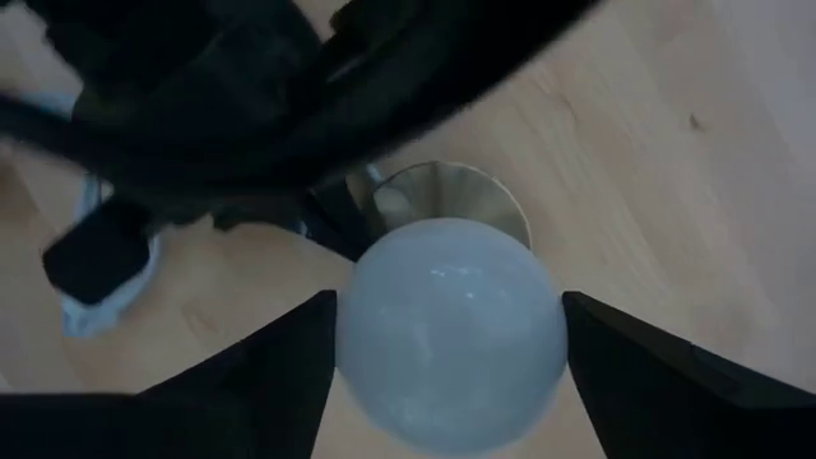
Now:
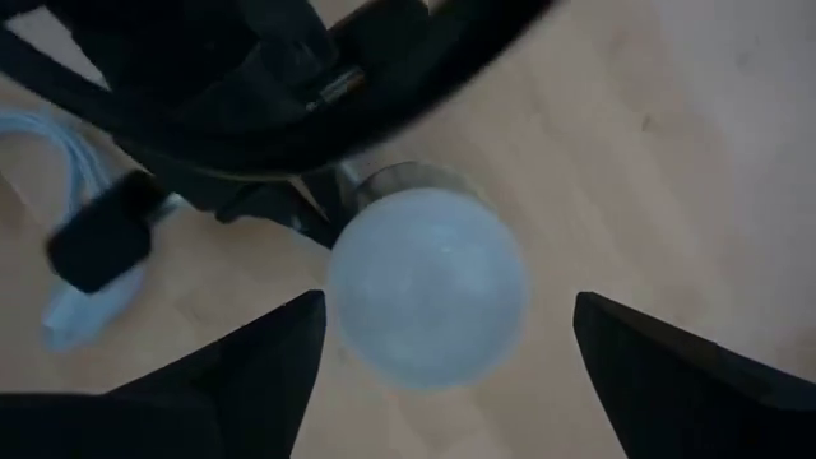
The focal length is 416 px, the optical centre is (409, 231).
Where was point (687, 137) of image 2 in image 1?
[750, 133]
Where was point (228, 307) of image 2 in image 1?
[236, 314]
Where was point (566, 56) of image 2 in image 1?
[605, 41]
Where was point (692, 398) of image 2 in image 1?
on the gripper
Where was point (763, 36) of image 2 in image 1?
out of view
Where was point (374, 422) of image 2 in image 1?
[384, 437]
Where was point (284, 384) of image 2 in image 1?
on the gripper
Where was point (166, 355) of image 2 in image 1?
[175, 359]
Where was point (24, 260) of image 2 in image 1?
[40, 261]
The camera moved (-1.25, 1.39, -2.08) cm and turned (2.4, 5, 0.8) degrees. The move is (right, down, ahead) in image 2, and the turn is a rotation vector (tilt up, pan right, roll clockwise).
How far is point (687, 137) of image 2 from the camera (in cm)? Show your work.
Same point in image 1: (750, 133)
Lens distortion: small
With the camera's turn undone = (750, 133) rotated by (-2.4, -5, -0.8) degrees = (689, 153)
Parallax in y = 153 - 137 = 16 px
Pixels from centre = 153 - 231 = -78 px
Depth = (focal length · move down - pixels from centre · move ahead) / parallax = (416 · 1.39 - (-78) · (-2.08)) / 16 = (578.24 - 162.24) / 16 = 416 / 16 = 26.0 cm
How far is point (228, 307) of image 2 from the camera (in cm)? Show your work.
Same point in image 1: (236, 314)
Lens distortion: small
With the camera's turn undone = (236, 314) rotated by (-2.4, -5, -0.8) degrees = (191, 339)
Parallax in x = 191 - 228 = -37 px
Pixels from centre = 191 - 409 = -218 px
Depth = (focal length · move right - pixels from centre · move ahead) / parallax = (416 · (-1.25) - (-218) · (-2.08)) / (-37) = (-520 - 453.44) / (-37) = -973.44 / (-37) = 26.3 cm
